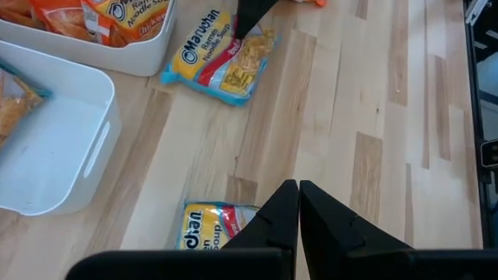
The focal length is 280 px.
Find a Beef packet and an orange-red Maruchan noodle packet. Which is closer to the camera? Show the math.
Beef packet: at (218, 63), depth ≈ 36.2 cm
Orange-red Maruchan noodle packet: at (11, 6), depth ≈ 29.2 cm
Depths: 29.2 < 36.2
Answer: orange-red Maruchan noodle packet
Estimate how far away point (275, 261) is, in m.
0.04
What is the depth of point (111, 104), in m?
0.26
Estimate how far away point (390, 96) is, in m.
0.47
